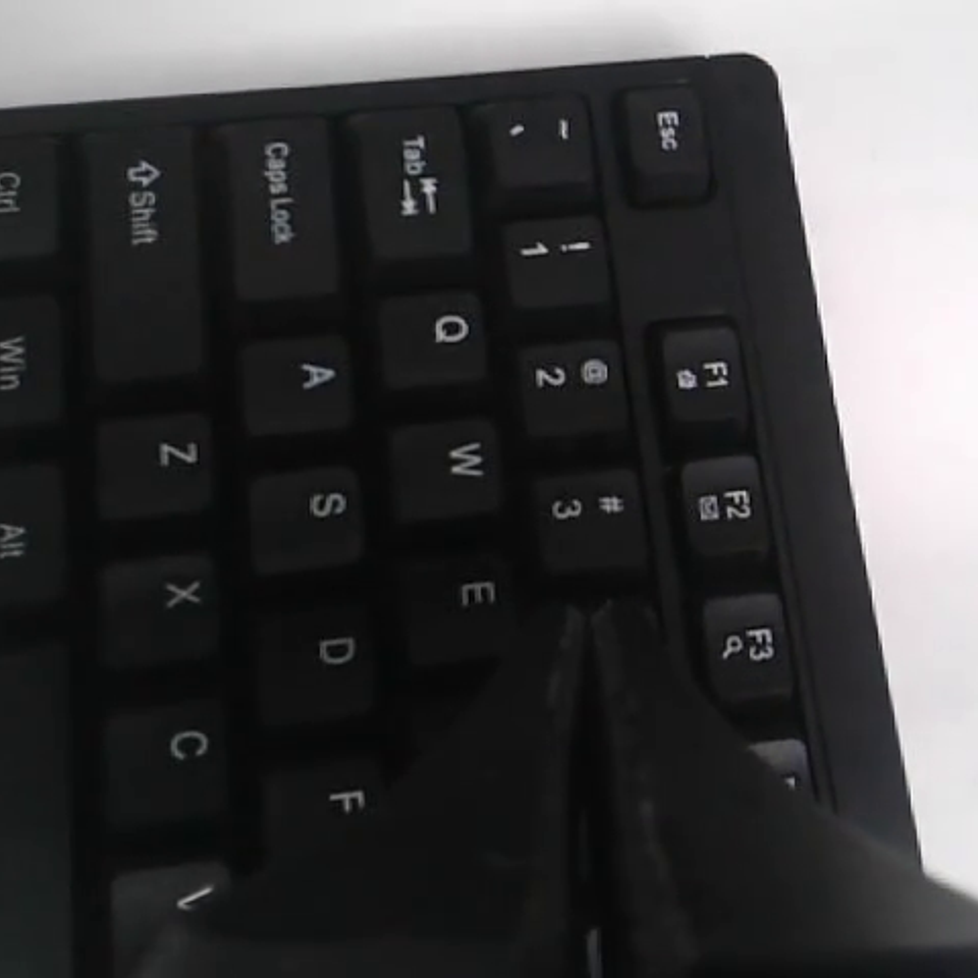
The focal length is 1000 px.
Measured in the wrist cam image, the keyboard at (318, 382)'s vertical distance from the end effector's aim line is 34 mm up.
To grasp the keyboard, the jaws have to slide left.
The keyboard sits 138 mm from the camera.
